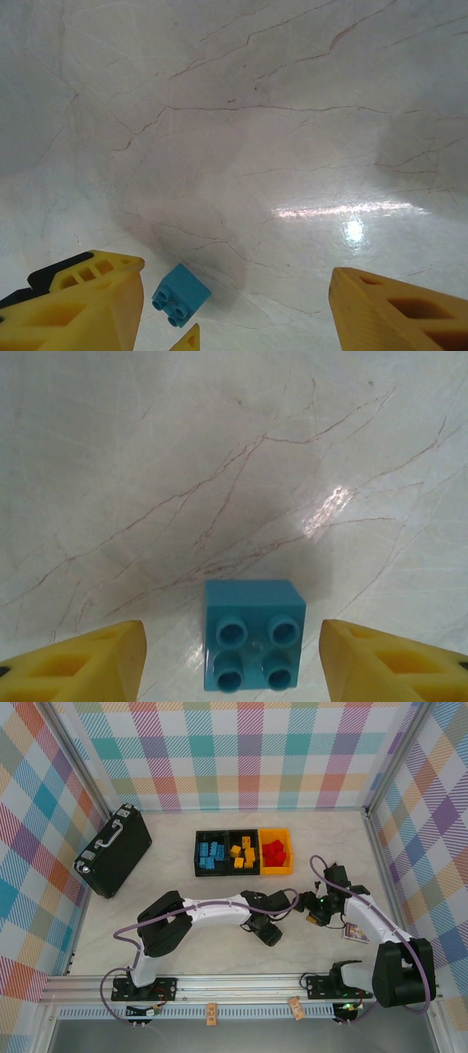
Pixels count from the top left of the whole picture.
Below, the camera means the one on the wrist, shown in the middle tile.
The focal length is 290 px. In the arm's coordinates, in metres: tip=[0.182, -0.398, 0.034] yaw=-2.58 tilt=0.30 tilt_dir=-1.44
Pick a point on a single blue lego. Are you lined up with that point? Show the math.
Single blue lego: pixel (253, 634)
Spot straight below the gripper: (232, 636)
Gap right in the picture ≈ 0.007 m
Gap up in the picture ≈ 0.002 m
Picture right, in the arm's axes = (cos(yaw), sin(yaw)) = (cos(-2.58), sin(-2.58)) = (-0.846, -0.533)
Picture up, in the arm's axes = (-sin(yaw), cos(yaw)) = (0.533, -0.846)
Move = gap right · picture right + gap up · picture up = 0.007 · (-0.846, -0.533) + 0.002 · (0.533, -0.846) = (-0.005, -0.005) m
Target = tip + move = (0.182, -0.398) + (-0.005, -0.005) = (0.177, -0.403) m
Distance to move = √((-0.005)² + (-0.005)²) = 0.007 m
Lined up (within 0.02 m)? 0.007 < 0.02, so yes
